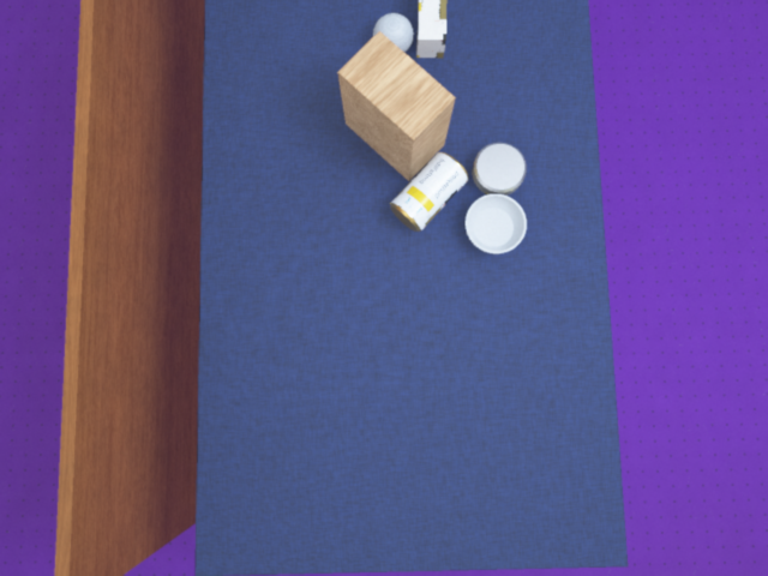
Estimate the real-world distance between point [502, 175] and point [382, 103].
Approx. 26 centimeters.
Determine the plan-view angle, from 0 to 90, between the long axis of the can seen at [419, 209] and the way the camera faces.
Approx. 44 deg.
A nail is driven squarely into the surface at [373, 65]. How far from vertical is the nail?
Approx. 0 deg.
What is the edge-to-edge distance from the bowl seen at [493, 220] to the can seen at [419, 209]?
Approx. 3 centimeters.
